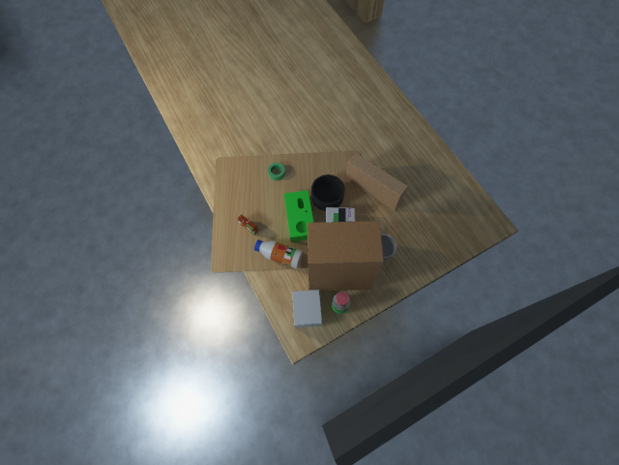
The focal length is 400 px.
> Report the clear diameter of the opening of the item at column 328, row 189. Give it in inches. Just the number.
3.3
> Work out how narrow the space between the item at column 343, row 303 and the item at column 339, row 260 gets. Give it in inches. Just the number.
0.7
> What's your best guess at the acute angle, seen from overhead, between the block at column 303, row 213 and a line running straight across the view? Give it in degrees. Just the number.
81
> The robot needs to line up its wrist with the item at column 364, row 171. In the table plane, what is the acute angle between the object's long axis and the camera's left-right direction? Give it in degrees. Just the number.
38
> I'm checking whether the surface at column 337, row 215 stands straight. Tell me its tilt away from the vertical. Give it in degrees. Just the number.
90
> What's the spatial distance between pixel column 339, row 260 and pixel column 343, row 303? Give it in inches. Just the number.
5.9
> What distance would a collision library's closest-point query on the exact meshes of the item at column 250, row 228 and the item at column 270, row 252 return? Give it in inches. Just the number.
1.1
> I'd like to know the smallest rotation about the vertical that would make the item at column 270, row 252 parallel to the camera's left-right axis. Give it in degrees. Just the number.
20
